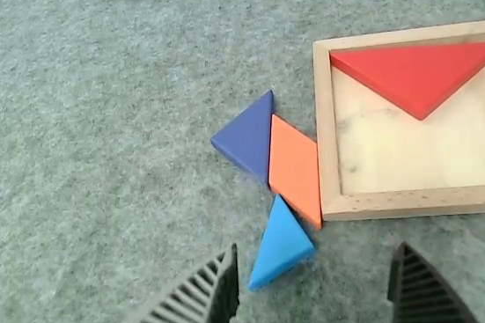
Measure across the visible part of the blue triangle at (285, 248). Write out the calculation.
Real size ≈ 2.4 cm
Opposite edges: (260, 241), (310, 256)
Size in pixels = sqrt((310 - 260)^2 + (256 - 241)^2) = 52 px
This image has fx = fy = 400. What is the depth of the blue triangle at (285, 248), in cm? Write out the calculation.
Depth = focal length * real size / size in pixels = 400 * 2.4 / 52 = 18.5 cm
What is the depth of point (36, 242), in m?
0.214
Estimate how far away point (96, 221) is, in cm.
21.5
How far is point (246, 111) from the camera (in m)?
0.225
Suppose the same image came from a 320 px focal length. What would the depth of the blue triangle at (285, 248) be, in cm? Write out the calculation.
Depth = focal length * real size / size in pixels = 320 * 2.4 / 52 = 14.8 cm
